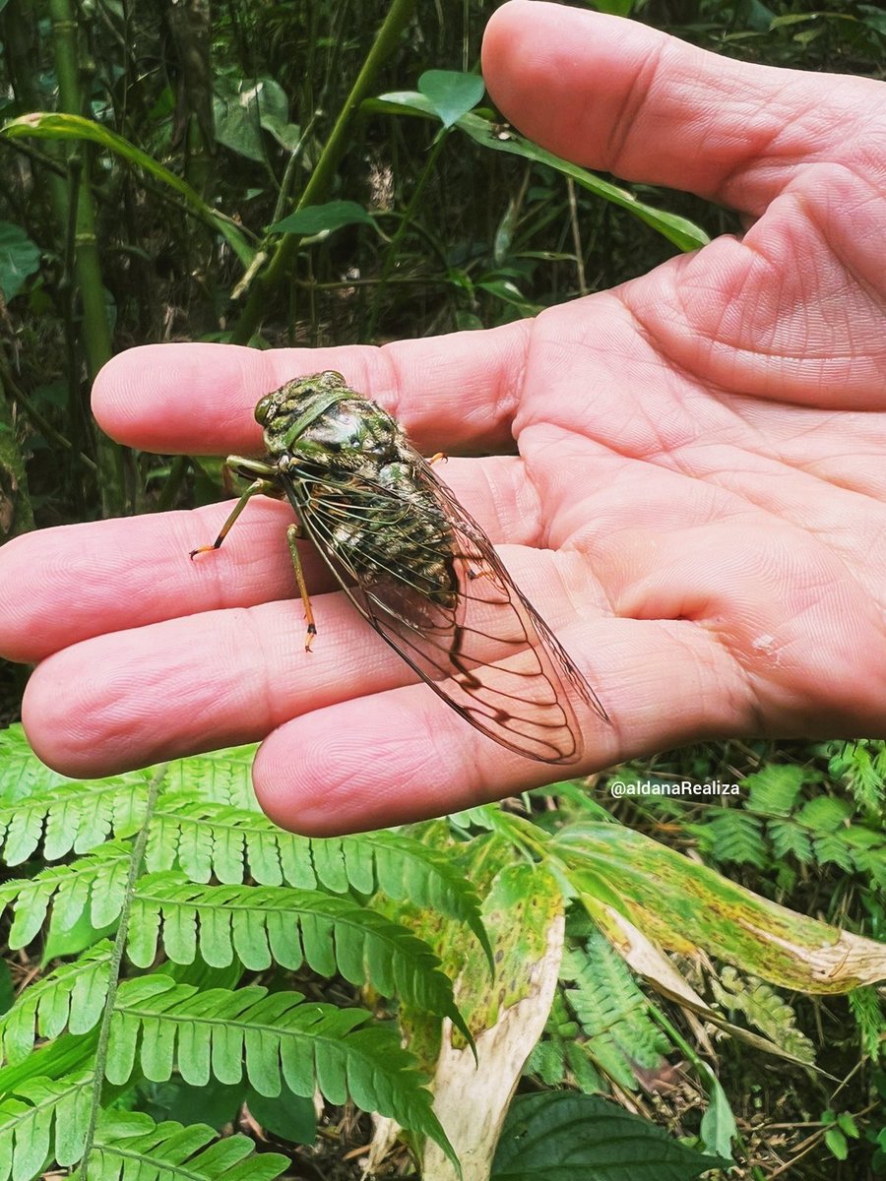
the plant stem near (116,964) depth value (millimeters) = 302
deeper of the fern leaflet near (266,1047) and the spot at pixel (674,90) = spot at pixel (674,90)
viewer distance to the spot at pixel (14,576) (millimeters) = 309
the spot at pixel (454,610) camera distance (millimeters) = 345
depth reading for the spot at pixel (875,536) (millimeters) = 334
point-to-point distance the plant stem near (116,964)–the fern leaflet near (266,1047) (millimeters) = 37
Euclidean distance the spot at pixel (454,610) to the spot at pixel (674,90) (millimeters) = 161
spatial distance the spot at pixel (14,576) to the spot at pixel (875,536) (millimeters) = 199
